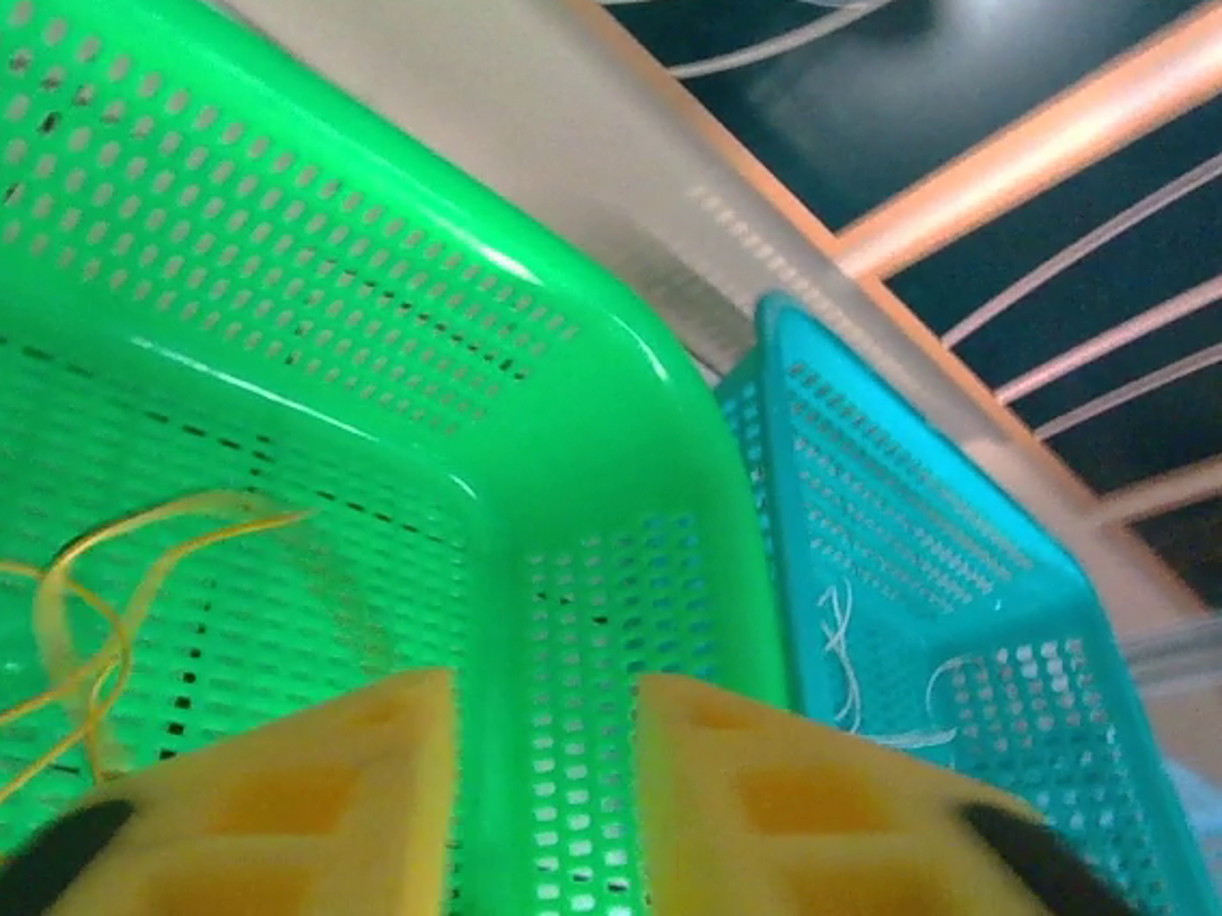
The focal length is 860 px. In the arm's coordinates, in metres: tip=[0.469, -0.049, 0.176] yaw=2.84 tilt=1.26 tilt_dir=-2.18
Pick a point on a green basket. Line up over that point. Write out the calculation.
Green basket: pixel (151, 270)
Spot straight below the gripper: (37, 892)
Offset right in the picture: about -0.032 m (measured in the arm's xy plane; from this camera angle, the point appears right of the landing spot)
Offset up in the picture: about 0.149 m
Picture right, in the arm's axes = (cos(yaw), sin(yaw)) = (cos(2.84), sin(2.84)) = (-0.955, 0.297)
Picture up, in the arm's axes = (-sin(yaw), cos(yaw)) = (-0.297, -0.955)
Move = offset right * picture right + offset up * picture up = -0.032 * (-0.955, 0.297) + 0.149 * (-0.297, -0.955) = (-0.014, -0.152) m
New position = tip + move = (0.469, -0.049) + (-0.014, -0.152) = (0.455, -0.201) m
Length of the move = sqrt((-0.014)^2 + (-0.152)^2) = 0.153 m
Lined up before the move (within 0.02 m)? 0.153 >= 0.02, so no
